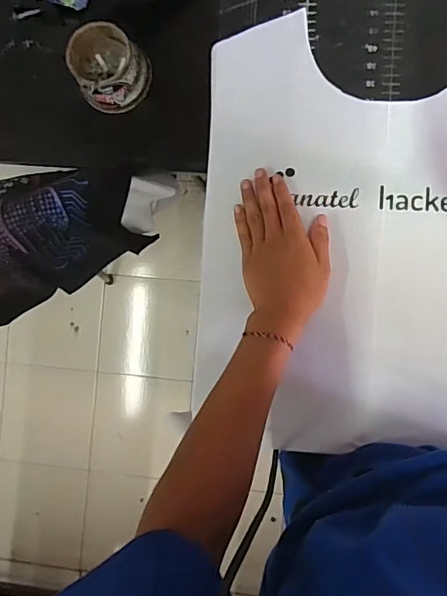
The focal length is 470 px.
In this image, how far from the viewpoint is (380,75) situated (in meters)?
0.513

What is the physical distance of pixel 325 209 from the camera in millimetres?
524

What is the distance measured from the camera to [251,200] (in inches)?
20.89

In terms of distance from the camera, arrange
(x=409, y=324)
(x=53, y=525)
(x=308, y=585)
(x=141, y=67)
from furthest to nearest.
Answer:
(x=53, y=525)
(x=141, y=67)
(x=409, y=324)
(x=308, y=585)

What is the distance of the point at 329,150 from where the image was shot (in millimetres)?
524

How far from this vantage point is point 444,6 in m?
0.495

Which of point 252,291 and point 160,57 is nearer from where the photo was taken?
point 252,291

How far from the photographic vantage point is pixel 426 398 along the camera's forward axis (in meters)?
0.490

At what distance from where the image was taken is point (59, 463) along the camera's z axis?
171.6 cm

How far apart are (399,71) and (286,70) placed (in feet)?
0.420

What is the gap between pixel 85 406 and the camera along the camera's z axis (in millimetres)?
1653

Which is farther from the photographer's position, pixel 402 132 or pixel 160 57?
pixel 160 57

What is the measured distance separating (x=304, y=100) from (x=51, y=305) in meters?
1.289

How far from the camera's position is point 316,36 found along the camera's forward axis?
1.727 feet

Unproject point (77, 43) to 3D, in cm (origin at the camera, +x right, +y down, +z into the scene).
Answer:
(-19.3, -34.8, 65.4)

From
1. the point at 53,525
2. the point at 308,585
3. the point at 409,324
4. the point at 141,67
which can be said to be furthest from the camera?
the point at 53,525

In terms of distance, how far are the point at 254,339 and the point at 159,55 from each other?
0.432 m

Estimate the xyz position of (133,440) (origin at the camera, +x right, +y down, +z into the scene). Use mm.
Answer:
(-290, 476, 1639)

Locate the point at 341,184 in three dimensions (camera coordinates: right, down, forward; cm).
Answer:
(13.7, -13.0, 52.1)

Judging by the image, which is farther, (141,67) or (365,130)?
(141,67)

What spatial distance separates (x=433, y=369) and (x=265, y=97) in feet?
1.178

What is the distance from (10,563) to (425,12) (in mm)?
2032

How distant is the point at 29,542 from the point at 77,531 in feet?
0.694
